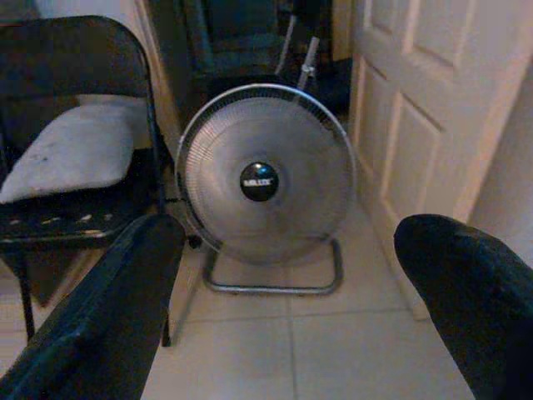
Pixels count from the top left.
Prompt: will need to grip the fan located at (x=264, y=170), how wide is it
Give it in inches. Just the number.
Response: 16.9

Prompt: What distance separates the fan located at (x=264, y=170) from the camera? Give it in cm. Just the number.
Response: 76.4

